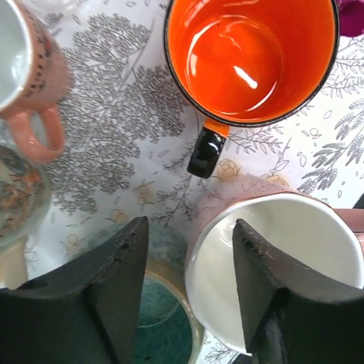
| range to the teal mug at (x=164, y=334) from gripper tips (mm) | 146 |
